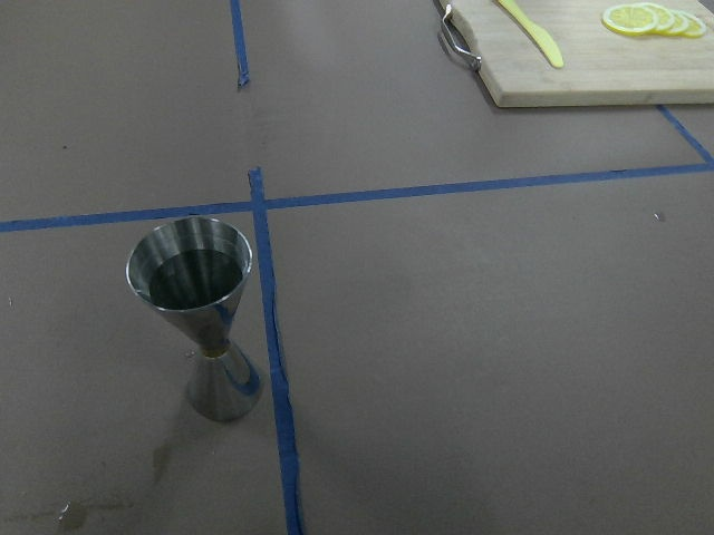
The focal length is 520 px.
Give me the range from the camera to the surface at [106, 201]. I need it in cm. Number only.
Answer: 37.7
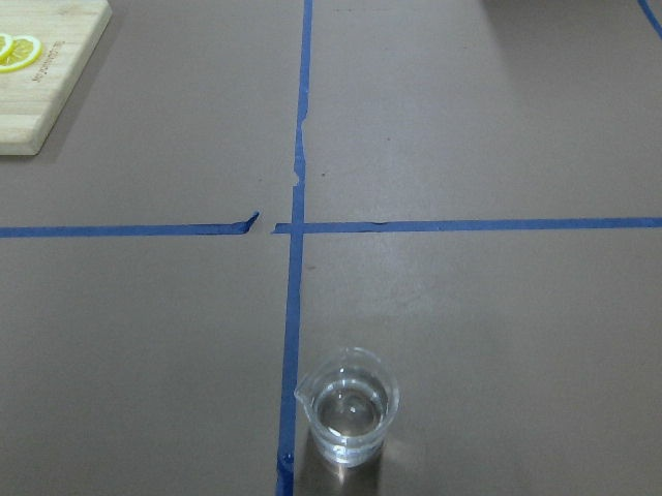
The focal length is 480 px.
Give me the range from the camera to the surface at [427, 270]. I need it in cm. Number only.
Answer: 35.8
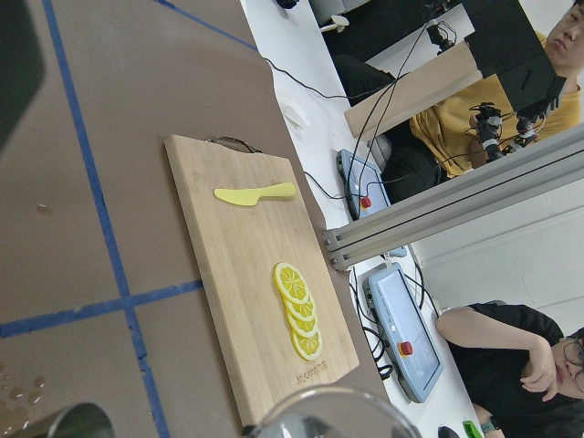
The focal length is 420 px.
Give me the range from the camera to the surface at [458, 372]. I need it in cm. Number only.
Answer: 125.4
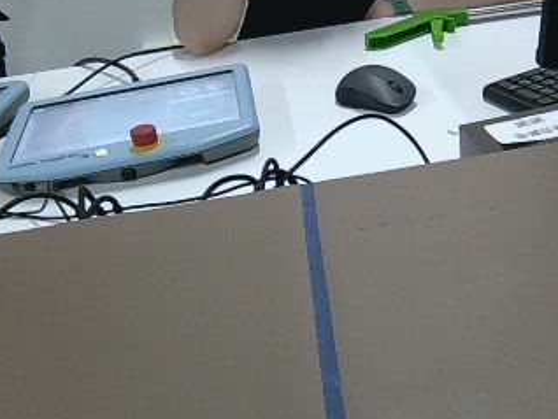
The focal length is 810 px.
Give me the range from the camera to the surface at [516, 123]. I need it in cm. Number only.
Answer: 73.2
